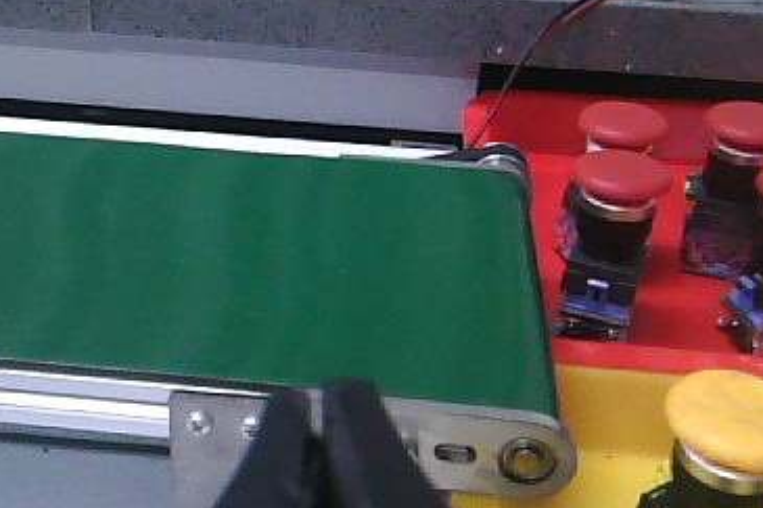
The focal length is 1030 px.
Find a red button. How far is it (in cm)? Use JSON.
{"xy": [613, 124], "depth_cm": 44.2}
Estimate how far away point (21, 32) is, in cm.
59.4
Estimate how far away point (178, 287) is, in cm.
33.5
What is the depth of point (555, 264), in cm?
48.3
